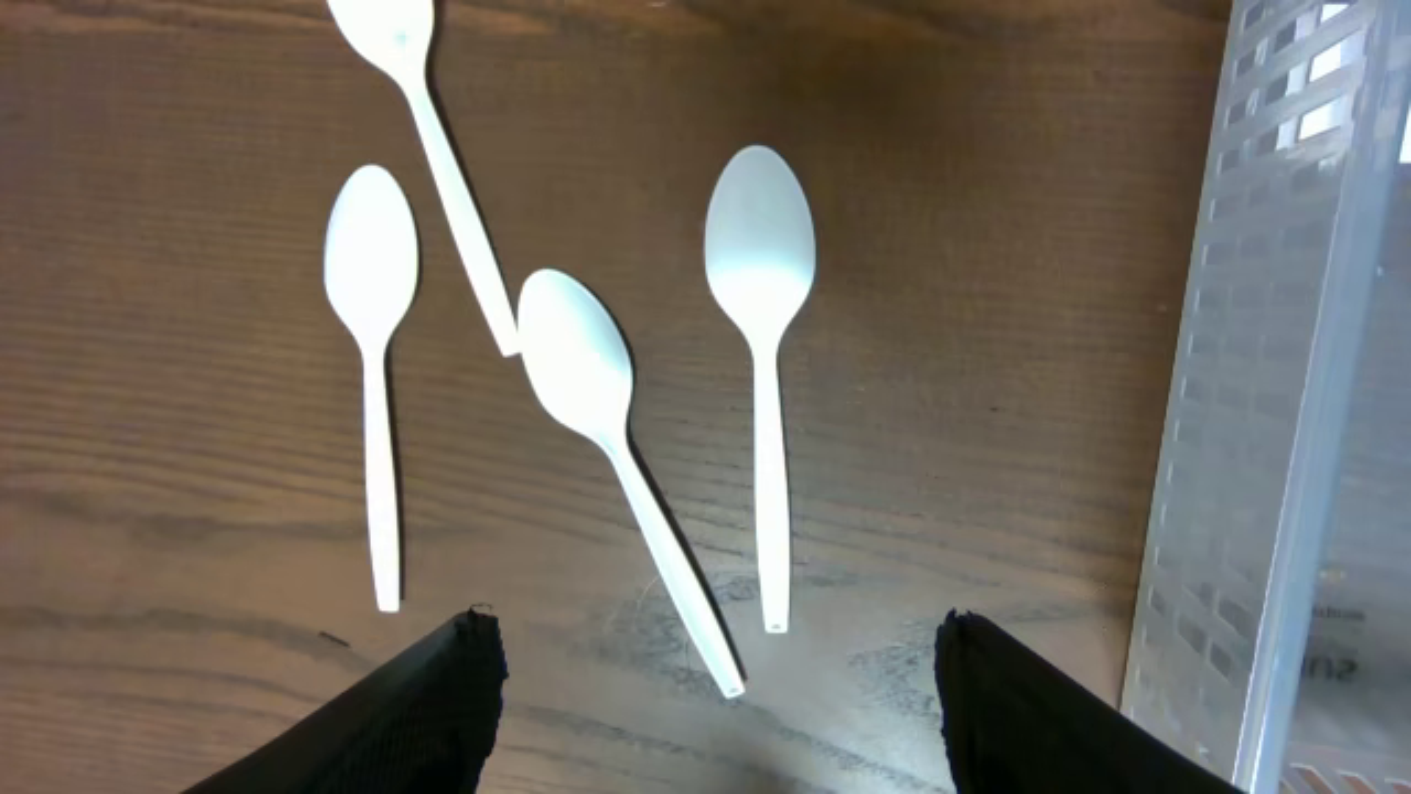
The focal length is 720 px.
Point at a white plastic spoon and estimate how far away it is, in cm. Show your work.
Position in the image: (369, 243)
Edges: (371, 166), (371, 559)
Size in the image = 559 − 166 = 393 px
True size ≈ 14.9 cm
Depth = focal length × true size / size in the image = 720 × 14.9 / 393 = 27.3 cm
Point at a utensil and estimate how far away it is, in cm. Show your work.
Position in the image: (757, 219)
Edges: (759, 146), (759, 572)
Size in the image = 572 − 146 = 426 px
True size ≈ 14.8 cm
Depth = focal length × true size / size in the image = 720 × 14.8 / 426 = 25.0 cm
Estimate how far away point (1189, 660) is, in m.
0.190
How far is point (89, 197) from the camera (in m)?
0.280
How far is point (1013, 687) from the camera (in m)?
0.073
